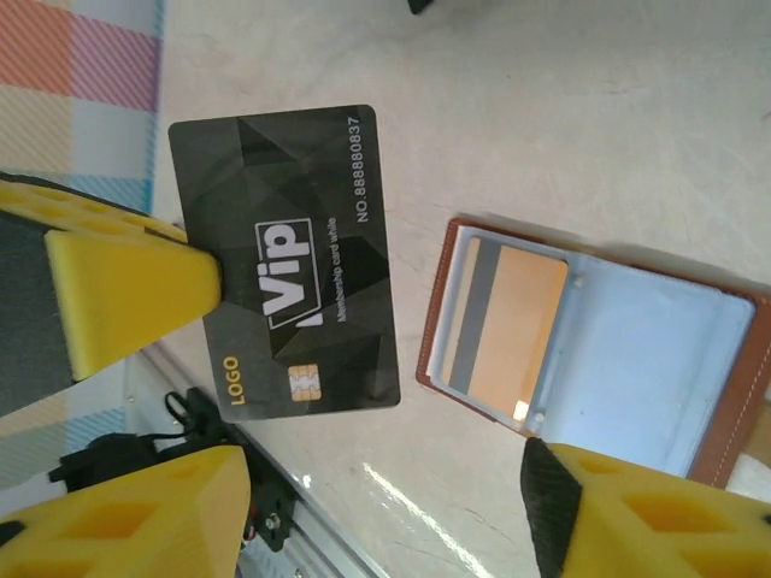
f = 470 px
I'd like to know the width of the card located at [282, 187].
(1) 0.143 metres
(2) 0.046 metres
(3) 0.081 metres
(4) 0.026 metres
2
Give the depth of the card located at [282, 187] relative to the camera.
(1) 0.337 metres
(2) 0.125 metres
(3) 0.205 metres
(4) 0.552 metres
2
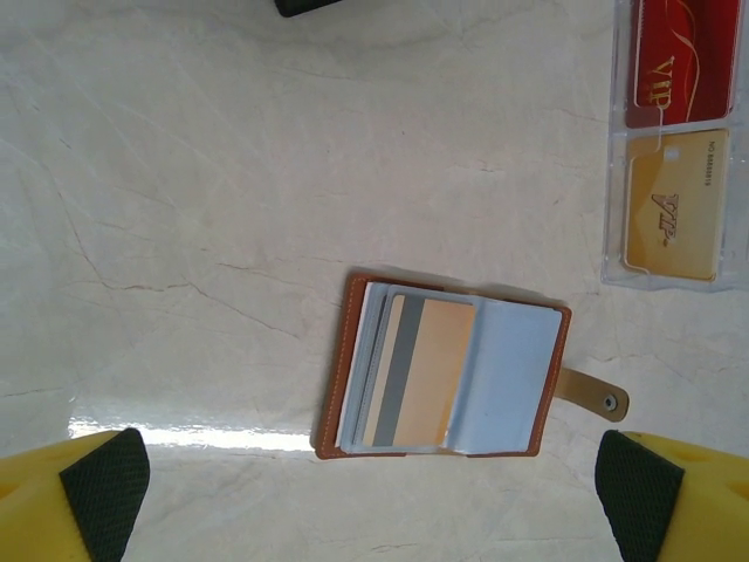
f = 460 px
Give the depth of the red VIP card located at [682, 38] relative to the camera.
(1) 0.264 metres
(2) 0.426 metres
1
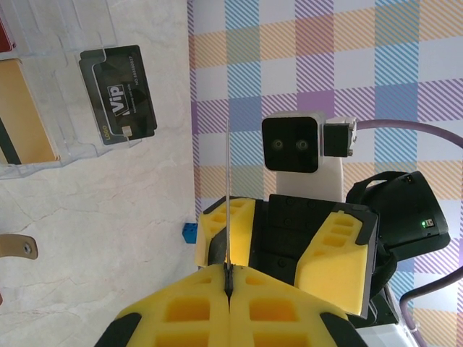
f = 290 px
Give the depth of the black VIP card located at [113, 71] relative to the camera.
(1) 1.143 metres
(2) 0.277 metres
(3) 0.563 metres
(4) 0.137 metres
2
